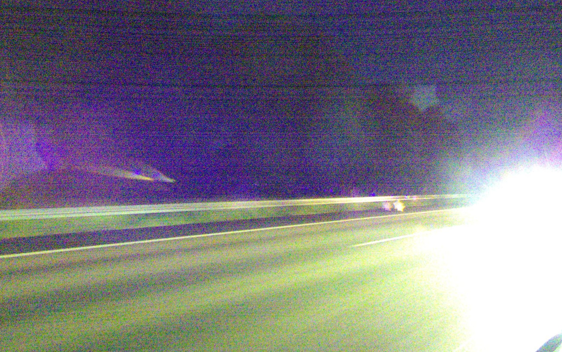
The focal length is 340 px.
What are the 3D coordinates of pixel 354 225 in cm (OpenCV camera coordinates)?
(272, 176, 1237)

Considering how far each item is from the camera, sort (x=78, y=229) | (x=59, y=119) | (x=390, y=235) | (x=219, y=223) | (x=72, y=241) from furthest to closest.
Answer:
(x=59, y=119), (x=219, y=223), (x=78, y=229), (x=390, y=235), (x=72, y=241)

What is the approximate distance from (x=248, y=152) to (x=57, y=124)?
439 inches

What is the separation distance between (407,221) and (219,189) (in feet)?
37.5

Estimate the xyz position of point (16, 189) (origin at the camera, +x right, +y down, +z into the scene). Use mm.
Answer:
(-11342, 570, 14269)

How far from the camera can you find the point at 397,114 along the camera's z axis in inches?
1259

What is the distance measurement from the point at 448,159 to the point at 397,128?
47.3ft

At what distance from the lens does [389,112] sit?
31.2m

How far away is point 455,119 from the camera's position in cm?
3997

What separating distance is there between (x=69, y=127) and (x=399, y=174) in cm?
5347

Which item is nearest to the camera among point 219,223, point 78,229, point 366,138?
point 78,229

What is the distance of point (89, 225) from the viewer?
1080cm

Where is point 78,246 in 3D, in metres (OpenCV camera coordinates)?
(-4.95, 1.65, 8.14)

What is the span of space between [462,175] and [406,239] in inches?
2676

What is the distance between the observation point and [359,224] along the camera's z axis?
12798 mm

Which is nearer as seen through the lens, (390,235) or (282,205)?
(390,235)

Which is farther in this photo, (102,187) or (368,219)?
(102,187)

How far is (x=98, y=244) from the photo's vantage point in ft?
27.5

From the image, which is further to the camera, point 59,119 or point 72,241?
point 59,119

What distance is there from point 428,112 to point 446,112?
7.40 ft

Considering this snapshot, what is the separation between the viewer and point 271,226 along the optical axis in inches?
466

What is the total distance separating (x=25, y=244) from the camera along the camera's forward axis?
323 inches

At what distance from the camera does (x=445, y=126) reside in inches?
1544
